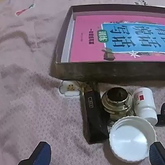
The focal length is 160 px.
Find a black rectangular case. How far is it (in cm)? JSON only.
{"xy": [93, 115], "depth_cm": 17.8}
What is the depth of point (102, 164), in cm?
16.1
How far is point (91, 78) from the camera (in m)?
0.216
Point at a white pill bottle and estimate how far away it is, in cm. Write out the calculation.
Position in the image: (145, 105)
Endpoints: (134, 109), (155, 105)
Span in the image = √((155 - 134)² + (109 - 105)²) = 21 px
Actual span ≈ 2.6 cm
Distance from the camera = focal length × actual span / span in the image = 160 × 2.6 / 21 = 19.8 cm
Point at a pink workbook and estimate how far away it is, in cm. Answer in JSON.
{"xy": [140, 40], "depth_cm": 27.8}
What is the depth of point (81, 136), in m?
0.176
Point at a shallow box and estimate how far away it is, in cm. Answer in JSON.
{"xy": [143, 71], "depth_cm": 21.1}
